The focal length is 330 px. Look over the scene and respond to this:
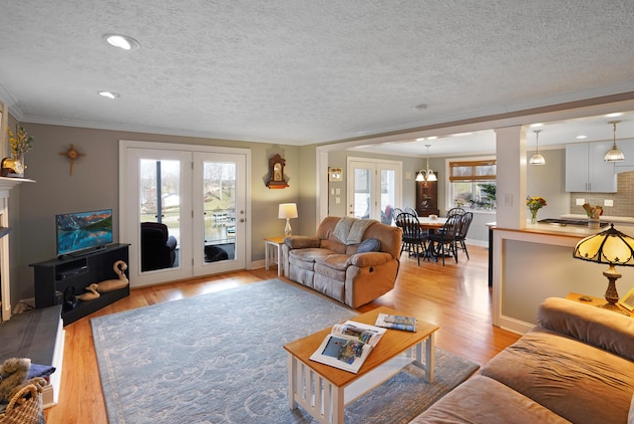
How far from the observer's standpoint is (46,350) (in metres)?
2.38

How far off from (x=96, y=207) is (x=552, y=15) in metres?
4.85

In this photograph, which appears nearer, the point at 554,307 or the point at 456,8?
the point at 456,8

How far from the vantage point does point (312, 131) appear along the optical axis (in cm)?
476

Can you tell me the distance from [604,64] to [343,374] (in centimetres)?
261

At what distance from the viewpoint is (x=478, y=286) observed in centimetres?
456

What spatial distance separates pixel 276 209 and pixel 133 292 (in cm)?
252

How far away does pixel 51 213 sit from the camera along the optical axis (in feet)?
12.8

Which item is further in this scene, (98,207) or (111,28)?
(98,207)

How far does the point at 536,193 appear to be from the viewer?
21.6 feet

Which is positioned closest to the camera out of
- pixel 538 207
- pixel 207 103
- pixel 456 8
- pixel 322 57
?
pixel 456 8

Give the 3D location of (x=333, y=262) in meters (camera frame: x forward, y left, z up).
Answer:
(4.06, -0.21, -0.63)

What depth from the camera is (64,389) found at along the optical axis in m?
2.27

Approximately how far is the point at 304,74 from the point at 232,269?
12.4 ft

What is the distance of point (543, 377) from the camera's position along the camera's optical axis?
1.64 m

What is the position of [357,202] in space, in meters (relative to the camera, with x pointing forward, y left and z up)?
(6.85, -0.86, 0.20)

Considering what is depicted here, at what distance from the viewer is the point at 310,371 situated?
76.7 inches

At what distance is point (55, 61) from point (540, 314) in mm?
3690

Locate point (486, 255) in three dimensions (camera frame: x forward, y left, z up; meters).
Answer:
(6.50, -3.37, -0.87)

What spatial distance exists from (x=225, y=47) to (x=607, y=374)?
2.72 meters

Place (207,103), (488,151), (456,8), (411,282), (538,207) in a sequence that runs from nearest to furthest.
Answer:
1. (456,8)
2. (207,103)
3. (538,207)
4. (411,282)
5. (488,151)

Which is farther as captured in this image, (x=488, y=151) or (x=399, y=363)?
(x=488, y=151)

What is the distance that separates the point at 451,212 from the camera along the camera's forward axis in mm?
7729
